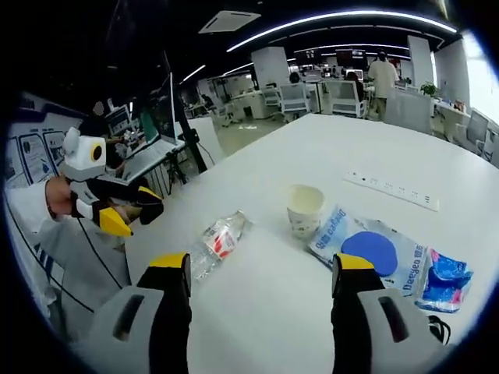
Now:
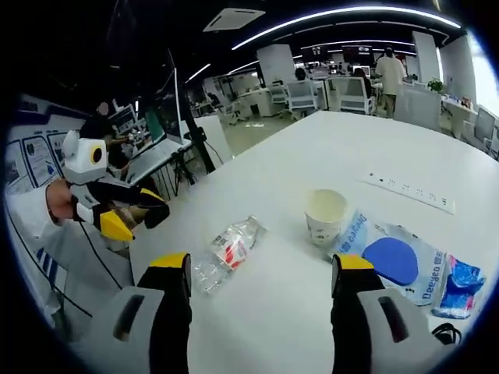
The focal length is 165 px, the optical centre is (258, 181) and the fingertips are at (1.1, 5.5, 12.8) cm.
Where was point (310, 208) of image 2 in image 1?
[292, 203]
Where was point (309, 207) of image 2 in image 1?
[291, 202]
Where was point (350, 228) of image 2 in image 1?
[329, 222]
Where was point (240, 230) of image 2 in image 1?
[228, 222]
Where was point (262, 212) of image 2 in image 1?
[249, 207]
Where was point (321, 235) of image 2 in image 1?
[301, 227]
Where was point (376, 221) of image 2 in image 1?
[356, 216]
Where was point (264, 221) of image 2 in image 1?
[251, 215]
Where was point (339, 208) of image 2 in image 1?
[317, 202]
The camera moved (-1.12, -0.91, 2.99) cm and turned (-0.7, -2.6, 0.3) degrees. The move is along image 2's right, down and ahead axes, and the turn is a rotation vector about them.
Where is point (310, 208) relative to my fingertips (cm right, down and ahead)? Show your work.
In image 1: (292, 203)
Lens distortion: too large to triangulate
Estimated depth ≈ 23.7 cm
Right of the camera ≈ 7.9 cm
Down from the camera ≈ 4.0 cm
From the fingertips = (right, down, depth) - fingertips = (7.9, 4.0, 23.7) - (1.1, 5.5, 12.8) = (6.8, -1.5, 10.9) cm
Between the fingers? no
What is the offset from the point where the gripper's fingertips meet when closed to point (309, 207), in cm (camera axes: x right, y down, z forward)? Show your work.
In image 1: (291, 202)
Lens distortion: too large to triangulate
Estimated depth ≈ 23.8 cm
Right of the camera ≈ 7.8 cm
Down from the camera ≈ 3.9 cm
From the fingertips = (right, down, depth) - fingertips = (7.8, 3.9, 23.8) - (1.1, 5.5, 12.8) = (6.7, -1.6, 11.0) cm
Between the fingers? no
